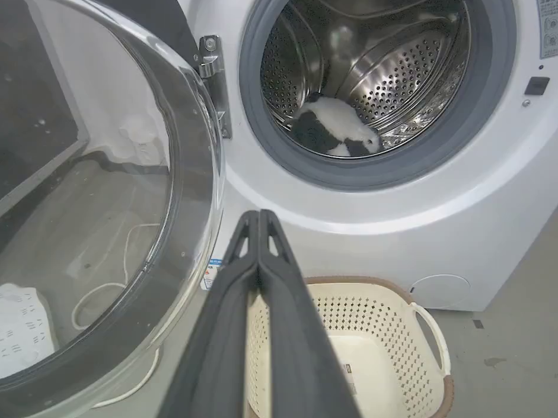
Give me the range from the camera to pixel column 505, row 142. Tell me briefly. Estimated at 40.1 cm.
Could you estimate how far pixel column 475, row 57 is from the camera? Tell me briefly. 36.1 cm.
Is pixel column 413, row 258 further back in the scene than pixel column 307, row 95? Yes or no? No.
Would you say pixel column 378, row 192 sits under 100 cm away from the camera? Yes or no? Yes.
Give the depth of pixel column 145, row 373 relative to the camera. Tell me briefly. The depth is 54.9 cm.
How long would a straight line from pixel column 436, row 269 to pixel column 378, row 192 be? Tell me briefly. Around 20.1 cm.
